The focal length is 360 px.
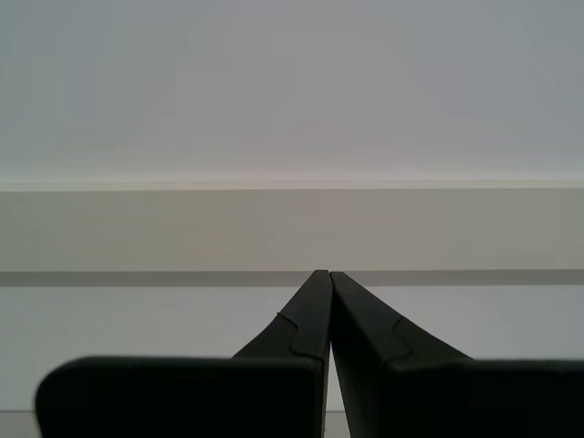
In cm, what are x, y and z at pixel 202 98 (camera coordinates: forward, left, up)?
(42.2, 10.6, 14.0)

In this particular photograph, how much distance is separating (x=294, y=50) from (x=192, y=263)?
0.29 metres

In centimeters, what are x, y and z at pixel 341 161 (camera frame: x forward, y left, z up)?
(43.8, -6.1, 6.7)

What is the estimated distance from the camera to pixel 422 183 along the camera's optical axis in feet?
1.43

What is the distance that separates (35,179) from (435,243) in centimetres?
52.1

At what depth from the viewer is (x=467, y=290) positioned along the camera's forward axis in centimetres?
47.2

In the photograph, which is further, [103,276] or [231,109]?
[103,276]

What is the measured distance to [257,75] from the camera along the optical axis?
16.25 inches

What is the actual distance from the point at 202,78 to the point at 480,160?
34.5 centimetres

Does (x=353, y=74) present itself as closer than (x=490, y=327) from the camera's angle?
Yes

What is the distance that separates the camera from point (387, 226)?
446 mm

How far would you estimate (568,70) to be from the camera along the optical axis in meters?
0.40

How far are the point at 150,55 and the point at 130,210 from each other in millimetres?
188

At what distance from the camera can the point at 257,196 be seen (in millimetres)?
440

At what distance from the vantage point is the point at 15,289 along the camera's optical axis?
0.50 metres

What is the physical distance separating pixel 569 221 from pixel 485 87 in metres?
0.20

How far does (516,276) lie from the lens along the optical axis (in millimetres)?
464

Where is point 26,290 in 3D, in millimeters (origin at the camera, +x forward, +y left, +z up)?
(501, 374, -104)

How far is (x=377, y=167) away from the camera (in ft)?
1.44

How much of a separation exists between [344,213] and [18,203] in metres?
0.42
